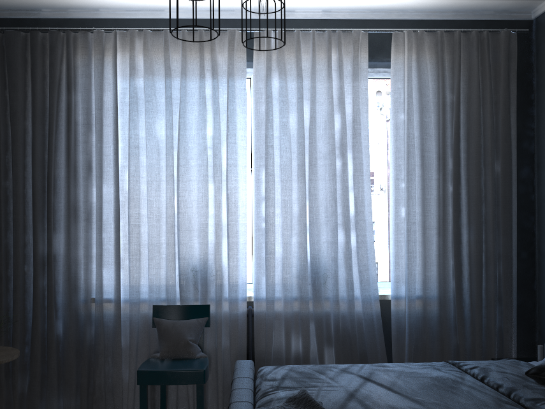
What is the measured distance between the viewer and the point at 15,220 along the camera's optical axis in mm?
4048

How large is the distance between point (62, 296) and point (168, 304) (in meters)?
0.77

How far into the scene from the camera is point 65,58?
411 cm

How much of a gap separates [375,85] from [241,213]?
1560mm

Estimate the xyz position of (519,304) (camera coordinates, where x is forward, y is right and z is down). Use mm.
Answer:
(4372, 1925, 782)

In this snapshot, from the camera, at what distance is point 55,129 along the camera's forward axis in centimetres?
413

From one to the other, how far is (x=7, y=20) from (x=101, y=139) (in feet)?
4.04

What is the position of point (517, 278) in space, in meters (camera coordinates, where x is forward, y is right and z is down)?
(4.38, 1.91, 0.57)

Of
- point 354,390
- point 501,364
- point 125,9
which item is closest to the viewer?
point 354,390

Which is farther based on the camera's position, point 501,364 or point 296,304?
point 296,304

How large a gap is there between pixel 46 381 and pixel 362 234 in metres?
2.53

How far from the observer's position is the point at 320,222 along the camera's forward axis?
4120 mm

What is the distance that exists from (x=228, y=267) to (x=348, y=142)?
50.0 inches

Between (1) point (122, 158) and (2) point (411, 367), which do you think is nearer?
(2) point (411, 367)

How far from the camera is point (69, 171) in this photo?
13.4 ft

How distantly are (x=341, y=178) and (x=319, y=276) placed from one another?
2.41ft

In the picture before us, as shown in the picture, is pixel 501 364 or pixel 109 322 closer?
pixel 501 364

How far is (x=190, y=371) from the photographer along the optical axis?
3427 millimetres

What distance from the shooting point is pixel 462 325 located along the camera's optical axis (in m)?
4.09

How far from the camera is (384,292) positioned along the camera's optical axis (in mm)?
4324

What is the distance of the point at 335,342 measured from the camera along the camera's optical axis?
403cm

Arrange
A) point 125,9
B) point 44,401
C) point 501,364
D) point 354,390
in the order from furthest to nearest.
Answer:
point 125,9 → point 44,401 → point 501,364 → point 354,390

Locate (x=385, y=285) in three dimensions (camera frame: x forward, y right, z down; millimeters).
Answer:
(4523, 912, 649)
